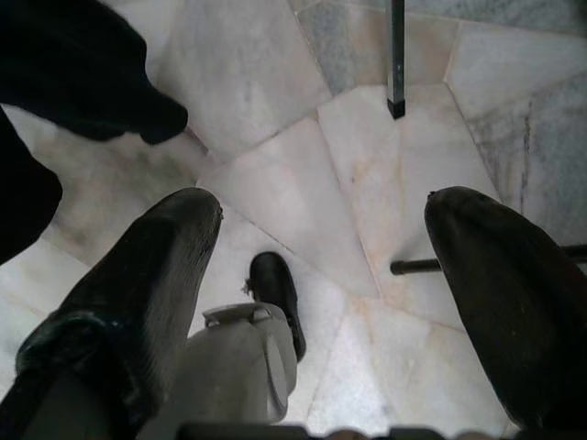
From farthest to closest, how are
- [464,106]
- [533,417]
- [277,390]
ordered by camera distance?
[464,106]
[277,390]
[533,417]

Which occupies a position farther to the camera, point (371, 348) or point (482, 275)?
point (371, 348)

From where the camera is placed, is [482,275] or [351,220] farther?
[351,220]

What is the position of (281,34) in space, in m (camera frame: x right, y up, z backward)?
(-0.022, 0.305, -0.612)

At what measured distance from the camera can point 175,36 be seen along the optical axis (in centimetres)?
63.1

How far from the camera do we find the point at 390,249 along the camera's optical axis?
0.595 metres

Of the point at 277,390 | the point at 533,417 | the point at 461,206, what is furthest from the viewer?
the point at 277,390

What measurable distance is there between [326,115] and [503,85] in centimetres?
28.6

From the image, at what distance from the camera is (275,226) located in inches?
23.88

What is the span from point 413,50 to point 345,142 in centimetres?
18.5

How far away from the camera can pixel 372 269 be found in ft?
1.958

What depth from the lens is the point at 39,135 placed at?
24.68 inches

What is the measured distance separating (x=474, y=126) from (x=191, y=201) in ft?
1.990

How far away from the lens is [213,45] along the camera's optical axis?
2.042ft

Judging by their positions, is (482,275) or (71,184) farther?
(71,184)

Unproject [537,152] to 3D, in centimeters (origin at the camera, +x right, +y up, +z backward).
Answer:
(38.6, 10.3, -58.3)

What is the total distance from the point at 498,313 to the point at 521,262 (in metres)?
0.012

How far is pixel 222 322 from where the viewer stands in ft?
0.959

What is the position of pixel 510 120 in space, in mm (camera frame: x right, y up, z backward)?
(346, 155, -586)

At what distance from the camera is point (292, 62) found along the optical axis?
0.610 meters

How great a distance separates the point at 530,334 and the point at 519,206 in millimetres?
609

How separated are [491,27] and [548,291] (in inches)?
26.60

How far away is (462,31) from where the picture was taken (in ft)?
1.942
